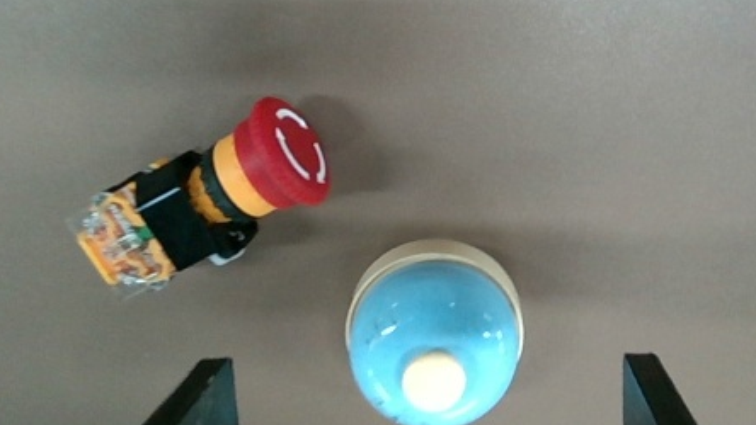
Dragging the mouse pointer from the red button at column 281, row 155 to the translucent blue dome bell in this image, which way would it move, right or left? Right
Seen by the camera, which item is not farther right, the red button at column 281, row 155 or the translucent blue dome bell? The red button
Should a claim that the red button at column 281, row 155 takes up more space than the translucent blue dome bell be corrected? Yes
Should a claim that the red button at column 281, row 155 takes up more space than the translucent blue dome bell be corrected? Yes
